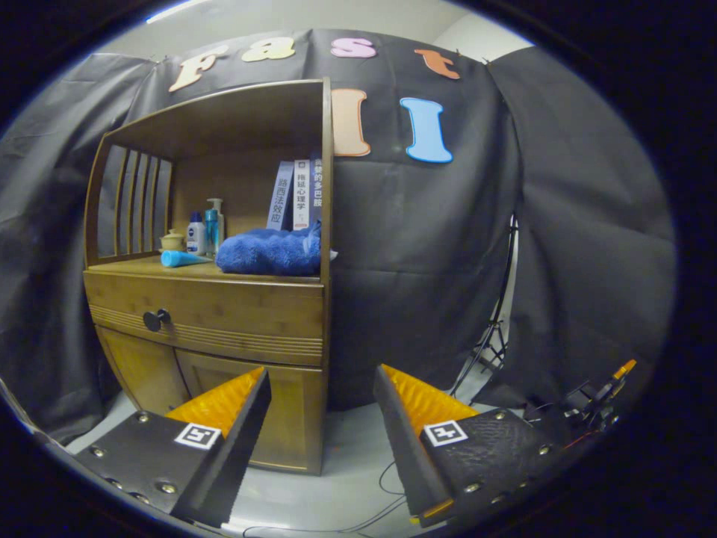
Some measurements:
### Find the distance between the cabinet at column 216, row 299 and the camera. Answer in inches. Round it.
12in

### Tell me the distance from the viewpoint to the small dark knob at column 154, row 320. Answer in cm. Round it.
27cm

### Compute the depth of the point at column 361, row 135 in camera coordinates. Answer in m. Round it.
0.65m

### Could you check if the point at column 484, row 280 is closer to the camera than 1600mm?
Yes

